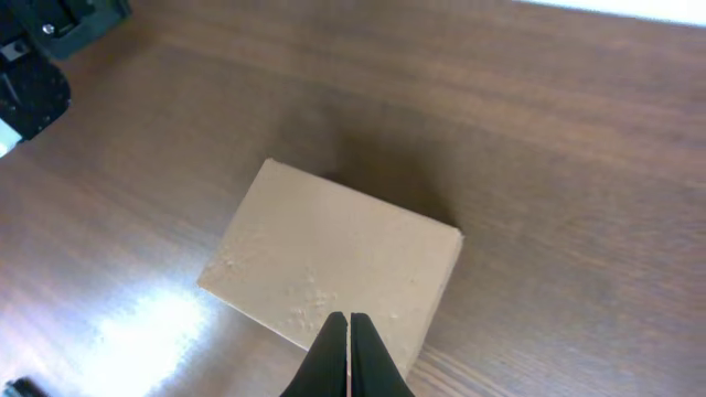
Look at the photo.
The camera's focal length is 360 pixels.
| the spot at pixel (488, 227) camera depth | 0.372 m |
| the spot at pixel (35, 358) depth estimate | 0.571 m |
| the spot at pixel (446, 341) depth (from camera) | 0.371 m |
